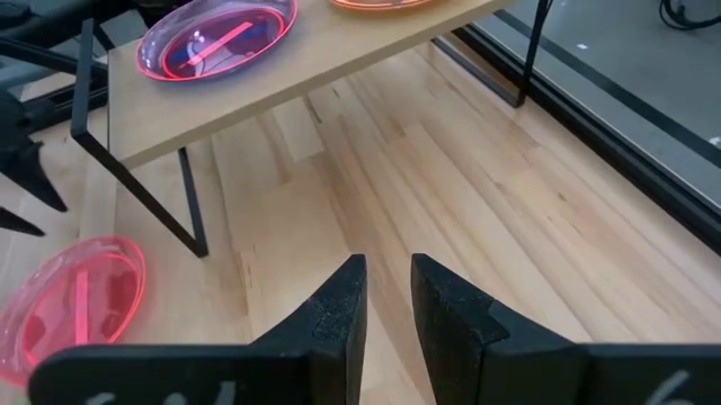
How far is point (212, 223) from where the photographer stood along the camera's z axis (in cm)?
41.6

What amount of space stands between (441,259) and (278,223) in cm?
17.5

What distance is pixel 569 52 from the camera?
1.688 metres

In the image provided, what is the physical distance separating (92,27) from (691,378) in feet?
1.545

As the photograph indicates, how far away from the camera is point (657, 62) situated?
1.544 m

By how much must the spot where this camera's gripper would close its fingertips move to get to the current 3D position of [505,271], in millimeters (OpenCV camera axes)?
(120, 41, 214)

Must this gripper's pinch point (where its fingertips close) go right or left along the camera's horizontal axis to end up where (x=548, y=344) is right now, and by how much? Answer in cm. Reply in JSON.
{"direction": "right", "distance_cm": 2.0}

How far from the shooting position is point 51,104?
61.1 cm

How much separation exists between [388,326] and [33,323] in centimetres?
37.2

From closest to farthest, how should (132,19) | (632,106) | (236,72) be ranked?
(236,72) < (132,19) < (632,106)

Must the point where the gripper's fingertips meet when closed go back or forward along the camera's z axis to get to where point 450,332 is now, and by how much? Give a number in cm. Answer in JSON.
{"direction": "back", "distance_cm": 3.2}

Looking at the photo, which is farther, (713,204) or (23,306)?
(23,306)

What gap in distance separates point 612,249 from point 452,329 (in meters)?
0.317

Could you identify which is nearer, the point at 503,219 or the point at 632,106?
the point at 503,219

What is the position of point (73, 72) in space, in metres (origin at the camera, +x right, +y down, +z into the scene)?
(-0.436, -0.203, 0.556)

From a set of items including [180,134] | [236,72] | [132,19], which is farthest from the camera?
[132,19]

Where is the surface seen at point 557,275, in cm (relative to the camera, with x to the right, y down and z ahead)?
(17.1, 6.1, 31.4)

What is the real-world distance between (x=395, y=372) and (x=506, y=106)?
330mm

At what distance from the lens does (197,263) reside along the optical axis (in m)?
0.387

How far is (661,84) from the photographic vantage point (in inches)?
57.61

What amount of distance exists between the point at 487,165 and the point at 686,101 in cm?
154.3

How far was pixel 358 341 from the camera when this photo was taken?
0.281ft

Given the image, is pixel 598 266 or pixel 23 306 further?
pixel 23 306

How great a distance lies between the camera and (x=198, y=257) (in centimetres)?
39.0

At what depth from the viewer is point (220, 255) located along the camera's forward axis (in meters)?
0.387

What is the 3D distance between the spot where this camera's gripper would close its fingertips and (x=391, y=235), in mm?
257

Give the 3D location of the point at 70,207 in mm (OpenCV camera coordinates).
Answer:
(-377, 4, 476)
